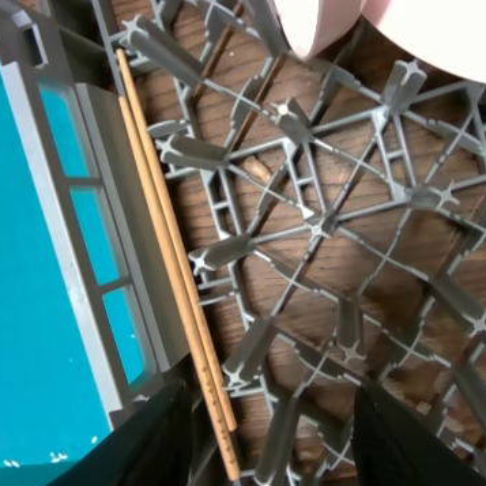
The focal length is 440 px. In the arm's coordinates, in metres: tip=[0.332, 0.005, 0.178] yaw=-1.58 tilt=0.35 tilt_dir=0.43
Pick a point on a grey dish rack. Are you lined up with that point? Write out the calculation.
Grey dish rack: at (410, 257)
Where the gripper would land: (317, 265)
Offset right in the picture ≈ 0.055 m
Offset up in the picture ≈ 0.007 m
Picture right, in the arm's axes = (cos(yaw), sin(yaw)) = (cos(-1.58), sin(-1.58)) = (-0.009, -1.000)
Picture up, in the arm's axes = (-sin(yaw), cos(yaw)) = (1.000, -0.009)
Move = offset right × picture right + offset up × picture up = 0.055 × (-0.009, -1.000) + 0.007 × (1.000, -0.009) = (0.007, -0.055) m
Target = tip + move = (0.332, 0.005) + (0.007, -0.055) = (0.339, -0.050) m
Length of the move = √(0.007² + (-0.055)²) = 0.055 m
Lined up (within 0.02 m)? 0.055 ≥ 0.02, so no
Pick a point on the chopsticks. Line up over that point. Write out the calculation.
Chopsticks: at (170, 252)
Where the gripper would land: (317, 265)
Offset right in the picture ≈ -0.085 m
Offset up in the picture ≈ 0.010 m
Picture right, in the arm's axes = (cos(yaw), sin(yaw)) = (cos(-1.58), sin(-1.58)) = (-0.009, -1.000)
Picture up, in the arm's axes = (-sin(yaw), cos(yaw)) = (1.000, -0.009)
Move = offset right × picture right + offset up × picture up = -0.085 × (-0.009, -1.000) + 0.010 × (1.000, -0.009) = (0.011, 0.085) m
Target = tip + move = (0.332, 0.005) + (0.011, 0.085) = (0.343, 0.090) m
Length of the move = √(0.011² + 0.085²) = 0.086 m
Lined up before the move (within 0.02 m)? 0.086 ≥ 0.02, so no
